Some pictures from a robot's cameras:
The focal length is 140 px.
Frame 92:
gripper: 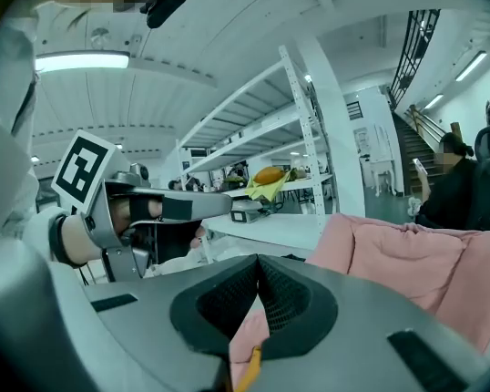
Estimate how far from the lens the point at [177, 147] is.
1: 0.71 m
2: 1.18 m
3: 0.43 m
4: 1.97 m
4
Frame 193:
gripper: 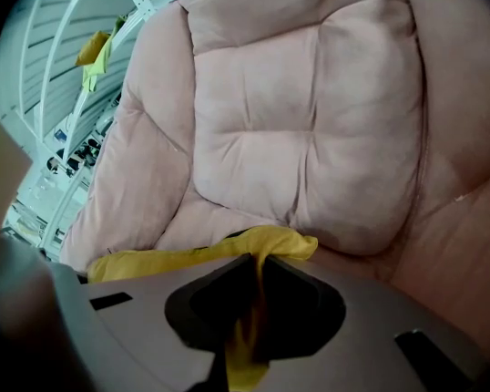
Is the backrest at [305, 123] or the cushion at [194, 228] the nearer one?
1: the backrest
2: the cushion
1
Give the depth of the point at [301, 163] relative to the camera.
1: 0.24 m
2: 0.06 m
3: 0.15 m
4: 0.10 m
3
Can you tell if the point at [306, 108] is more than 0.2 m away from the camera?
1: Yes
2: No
2
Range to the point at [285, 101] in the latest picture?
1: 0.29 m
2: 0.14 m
2
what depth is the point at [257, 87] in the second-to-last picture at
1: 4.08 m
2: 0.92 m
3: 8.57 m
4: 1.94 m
2
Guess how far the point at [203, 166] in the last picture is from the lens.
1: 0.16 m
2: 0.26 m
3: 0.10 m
2
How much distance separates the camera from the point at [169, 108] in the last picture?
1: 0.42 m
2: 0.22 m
2
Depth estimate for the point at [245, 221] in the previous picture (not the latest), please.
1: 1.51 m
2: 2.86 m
1
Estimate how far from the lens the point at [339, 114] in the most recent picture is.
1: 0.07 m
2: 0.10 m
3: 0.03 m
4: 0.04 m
2
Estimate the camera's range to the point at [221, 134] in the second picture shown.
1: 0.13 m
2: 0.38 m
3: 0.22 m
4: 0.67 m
3
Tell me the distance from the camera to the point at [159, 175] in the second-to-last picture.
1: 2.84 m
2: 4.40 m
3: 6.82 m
2
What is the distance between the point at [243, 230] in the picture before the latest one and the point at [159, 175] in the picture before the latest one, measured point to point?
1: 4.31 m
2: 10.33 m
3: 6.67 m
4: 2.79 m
1
